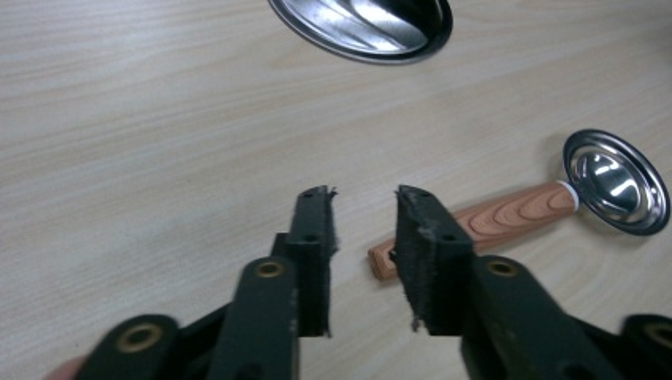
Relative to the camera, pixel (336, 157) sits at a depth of 0.190 meters.
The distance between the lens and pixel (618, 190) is 0.225 meters.
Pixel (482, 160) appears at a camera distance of 0.213 meters.
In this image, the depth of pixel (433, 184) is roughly 0.197 meters.
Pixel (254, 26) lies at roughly 0.219 meters from the camera.
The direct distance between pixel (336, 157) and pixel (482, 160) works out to 0.093 meters.
